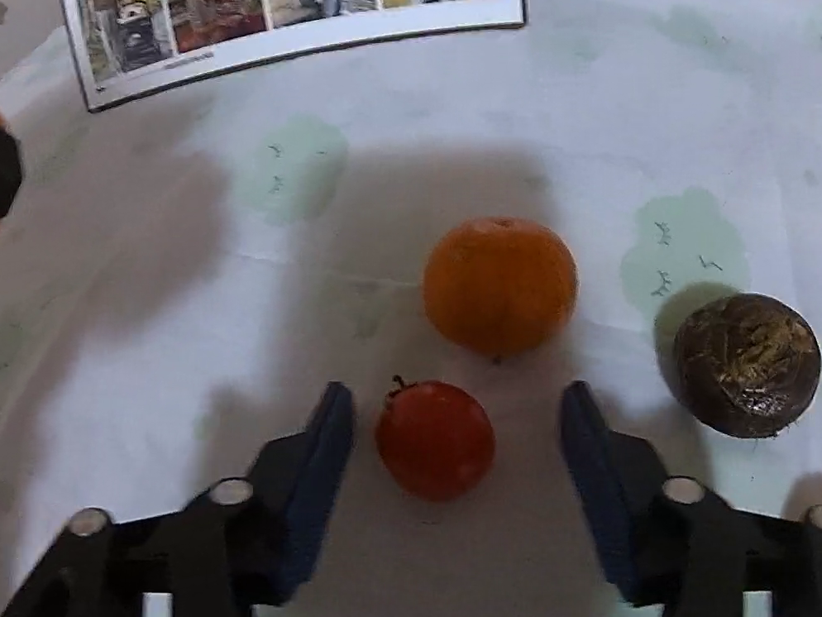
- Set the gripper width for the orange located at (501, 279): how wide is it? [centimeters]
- Around 3.8 cm.
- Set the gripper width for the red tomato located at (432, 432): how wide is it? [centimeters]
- Around 2.7 cm.
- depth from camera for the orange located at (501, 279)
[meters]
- Around 0.118 m.
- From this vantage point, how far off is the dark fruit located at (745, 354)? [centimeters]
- Around 10.7 cm.
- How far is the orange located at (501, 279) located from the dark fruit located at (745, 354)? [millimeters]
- Around 63 mm.
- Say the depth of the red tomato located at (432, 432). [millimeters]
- Around 104 mm.
